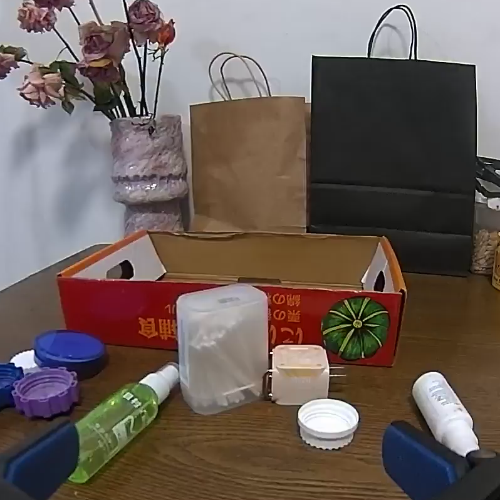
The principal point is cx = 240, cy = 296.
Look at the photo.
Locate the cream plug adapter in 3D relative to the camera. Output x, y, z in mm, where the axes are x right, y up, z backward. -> (48, -50, -338)
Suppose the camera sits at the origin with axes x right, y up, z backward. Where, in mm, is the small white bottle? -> (142, -61, -287)
